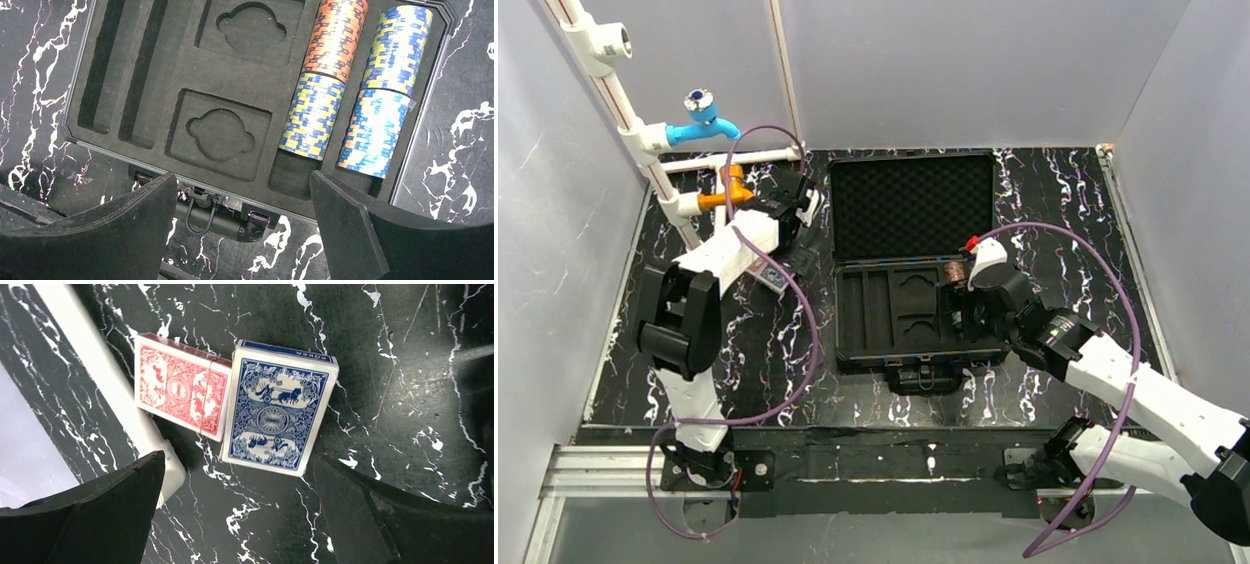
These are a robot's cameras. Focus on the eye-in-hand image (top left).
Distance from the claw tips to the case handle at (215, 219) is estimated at 13.5 cm.
